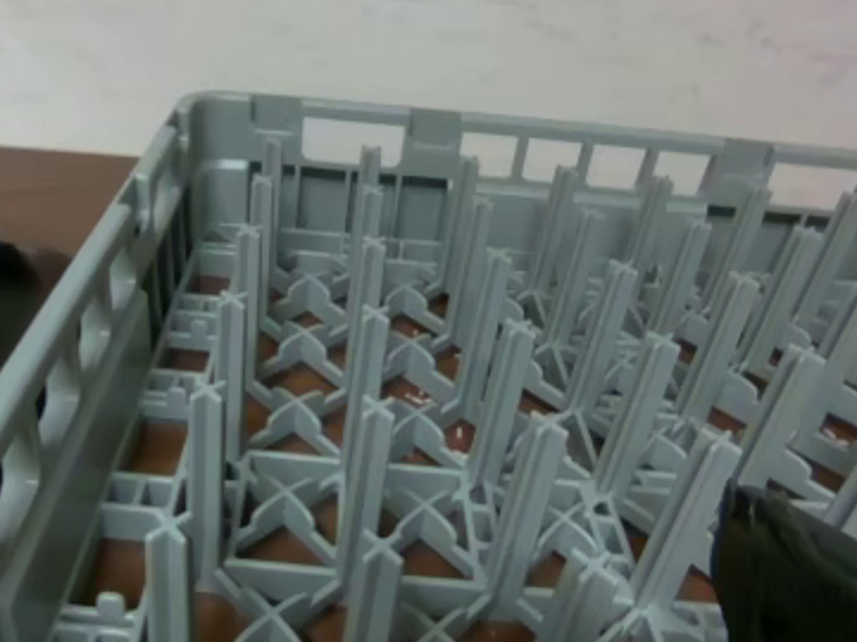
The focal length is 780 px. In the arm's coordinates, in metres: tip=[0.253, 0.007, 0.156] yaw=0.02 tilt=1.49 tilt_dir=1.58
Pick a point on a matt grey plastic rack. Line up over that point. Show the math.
Matt grey plastic rack: pixel (401, 379)
Going straight down, the gripper lands: below the image
Gap right in the image ~ 0.049 m
Gap up in the image ~ 0.243 m
Image right, in the arm's axes = (cos(yaw), sin(yaw)) = (cos(0.02), sin(0.02)) = (1.000, 0.020)
Image up, in the arm's axes = (-sin(yaw), cos(yaw)) = (-0.020, 1.000)
Move = gap right * image right + gap up * image up = 0.049 * (1.000, 0.020) + 0.243 * (-0.020, 1.000) = (0.044, 0.244) m
Target = tip + move = (0.253, 0.007) + (0.044, 0.244) = (0.297, 0.251) m
Distance to move = sqrt(0.044**2 + 0.244**2) = 0.248 m
Lined up to begin with (within 0.02 m)? 0.248 >= 0.02, so no
